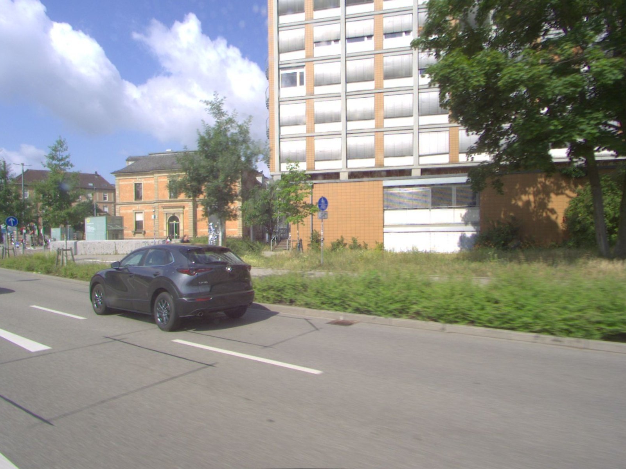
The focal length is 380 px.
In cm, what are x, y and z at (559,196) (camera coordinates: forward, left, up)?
(2264, -1426, 214)

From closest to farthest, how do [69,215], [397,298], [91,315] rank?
[397,298] < [91,315] < [69,215]

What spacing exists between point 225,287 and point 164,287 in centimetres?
108

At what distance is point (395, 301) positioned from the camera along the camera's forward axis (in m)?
7.59

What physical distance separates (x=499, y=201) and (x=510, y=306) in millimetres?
18922

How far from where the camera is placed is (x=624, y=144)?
11242mm

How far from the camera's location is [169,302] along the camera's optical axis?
6.70 meters

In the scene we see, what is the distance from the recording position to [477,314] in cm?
655

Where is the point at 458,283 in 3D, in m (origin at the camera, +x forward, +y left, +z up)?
(7.93, -2.98, -0.97)

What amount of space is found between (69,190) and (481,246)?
2168cm

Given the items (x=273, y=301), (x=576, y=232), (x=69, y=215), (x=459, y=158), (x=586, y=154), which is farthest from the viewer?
(x=459, y=158)

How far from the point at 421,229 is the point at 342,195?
5558 mm

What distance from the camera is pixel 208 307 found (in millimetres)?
6430

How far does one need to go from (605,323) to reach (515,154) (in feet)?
25.1

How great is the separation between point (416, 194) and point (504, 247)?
7.42 m

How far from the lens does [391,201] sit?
28234 mm

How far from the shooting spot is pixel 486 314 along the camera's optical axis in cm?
658

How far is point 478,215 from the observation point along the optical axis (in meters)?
23.9

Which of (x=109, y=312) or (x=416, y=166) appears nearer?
(x=109, y=312)

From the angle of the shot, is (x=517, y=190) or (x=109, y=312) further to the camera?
(x=517, y=190)

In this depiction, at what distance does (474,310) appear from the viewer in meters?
6.75

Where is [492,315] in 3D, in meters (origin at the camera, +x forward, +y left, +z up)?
(6.49, -3.00, -1.31)

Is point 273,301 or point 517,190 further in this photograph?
point 517,190
